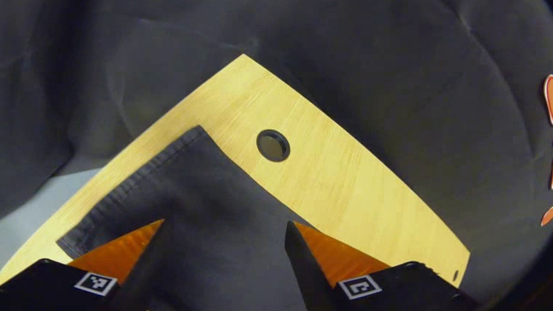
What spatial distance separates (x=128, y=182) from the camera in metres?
0.214

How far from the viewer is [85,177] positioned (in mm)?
742

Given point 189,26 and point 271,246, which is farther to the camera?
point 189,26

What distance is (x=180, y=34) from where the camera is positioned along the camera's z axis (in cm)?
43.4

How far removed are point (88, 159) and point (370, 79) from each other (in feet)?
3.236

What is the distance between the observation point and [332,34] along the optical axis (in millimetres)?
364

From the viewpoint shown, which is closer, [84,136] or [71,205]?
[71,205]

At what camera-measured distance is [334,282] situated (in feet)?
0.280

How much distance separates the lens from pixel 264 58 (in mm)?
465

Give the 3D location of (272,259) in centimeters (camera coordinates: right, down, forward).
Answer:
(0.1, 15.0, 27.0)

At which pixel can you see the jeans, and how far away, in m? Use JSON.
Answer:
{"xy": [196, 212], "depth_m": 0.246}

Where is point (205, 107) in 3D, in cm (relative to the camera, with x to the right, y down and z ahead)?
(-10.1, -7.7, 31.6)

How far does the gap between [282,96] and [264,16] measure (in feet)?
0.624

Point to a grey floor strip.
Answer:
(6, 227)

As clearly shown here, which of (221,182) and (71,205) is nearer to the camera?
(71,205)

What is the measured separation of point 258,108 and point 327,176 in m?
0.168

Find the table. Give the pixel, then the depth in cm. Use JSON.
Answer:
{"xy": [349, 190], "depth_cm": 38.9}

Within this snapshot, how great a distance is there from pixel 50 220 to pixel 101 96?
1.746 ft

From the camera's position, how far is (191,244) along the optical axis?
0.229m

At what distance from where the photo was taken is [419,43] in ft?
0.956
